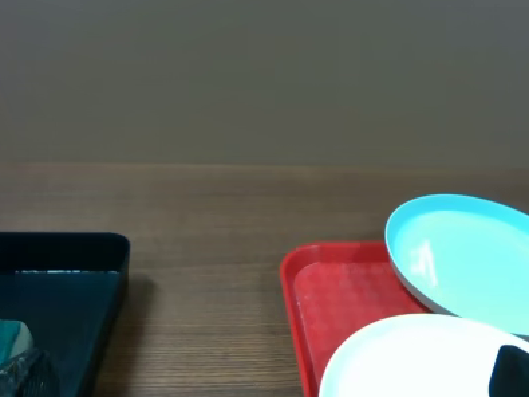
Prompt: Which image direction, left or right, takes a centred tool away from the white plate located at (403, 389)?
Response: left

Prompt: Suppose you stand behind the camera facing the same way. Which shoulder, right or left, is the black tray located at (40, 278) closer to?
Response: left

